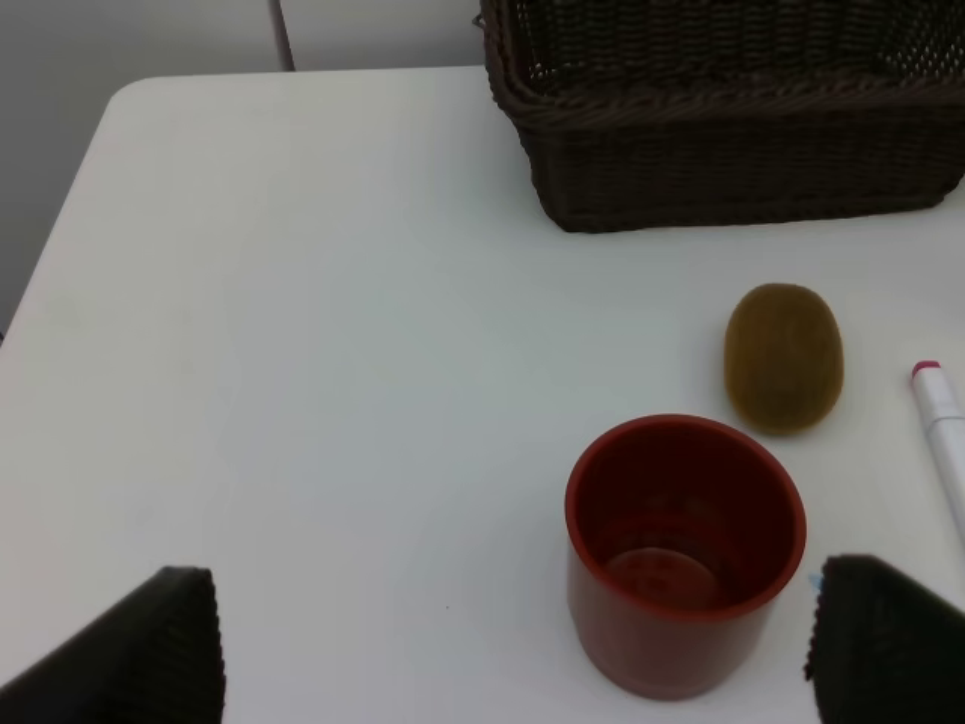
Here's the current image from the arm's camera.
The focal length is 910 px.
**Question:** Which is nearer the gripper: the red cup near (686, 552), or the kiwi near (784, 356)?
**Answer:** The red cup.

